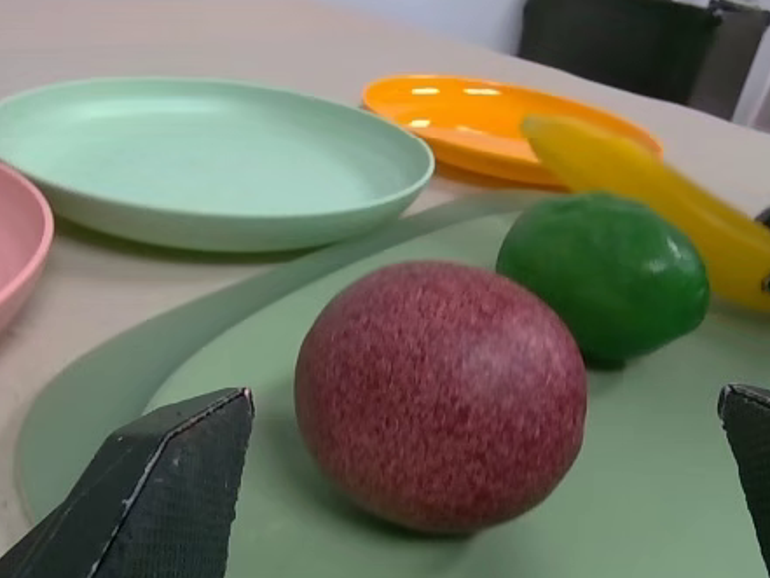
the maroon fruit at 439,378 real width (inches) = 2.3
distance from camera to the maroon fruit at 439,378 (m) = 0.125
